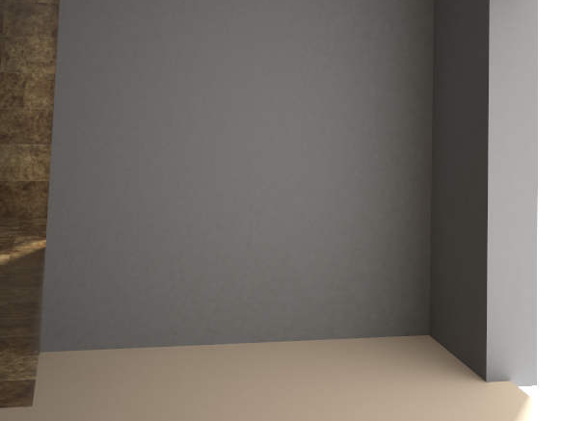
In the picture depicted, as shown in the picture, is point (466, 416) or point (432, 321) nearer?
point (466, 416)

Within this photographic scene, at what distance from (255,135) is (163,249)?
84 centimetres

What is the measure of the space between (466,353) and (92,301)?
2128 mm

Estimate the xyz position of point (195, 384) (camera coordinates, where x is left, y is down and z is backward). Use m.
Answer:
(0.44, 0.86, -4.67)

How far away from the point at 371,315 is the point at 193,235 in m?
1.22

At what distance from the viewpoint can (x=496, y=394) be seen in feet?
15.5

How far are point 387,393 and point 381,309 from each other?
0.87m

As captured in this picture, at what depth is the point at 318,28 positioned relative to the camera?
16.6 ft

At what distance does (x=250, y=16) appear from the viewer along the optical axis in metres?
4.95

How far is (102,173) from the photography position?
16.2 ft

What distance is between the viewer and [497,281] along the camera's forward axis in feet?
15.7

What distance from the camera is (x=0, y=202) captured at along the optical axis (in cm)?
853

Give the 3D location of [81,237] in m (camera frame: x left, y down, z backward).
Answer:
(1.14, 0.15, -4.97)

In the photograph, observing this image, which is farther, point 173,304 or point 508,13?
point 173,304

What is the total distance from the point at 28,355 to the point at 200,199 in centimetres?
124

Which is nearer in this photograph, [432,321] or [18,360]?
[18,360]

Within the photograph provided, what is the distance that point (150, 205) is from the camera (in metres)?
5.03

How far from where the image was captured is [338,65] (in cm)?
514

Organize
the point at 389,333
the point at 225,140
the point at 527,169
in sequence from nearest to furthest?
1. the point at 527,169
2. the point at 225,140
3. the point at 389,333

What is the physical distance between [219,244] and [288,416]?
117 centimetres

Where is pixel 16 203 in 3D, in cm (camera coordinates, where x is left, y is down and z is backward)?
(263, -7, -856)

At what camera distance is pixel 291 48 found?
505cm

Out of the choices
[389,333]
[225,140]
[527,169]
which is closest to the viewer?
[527,169]
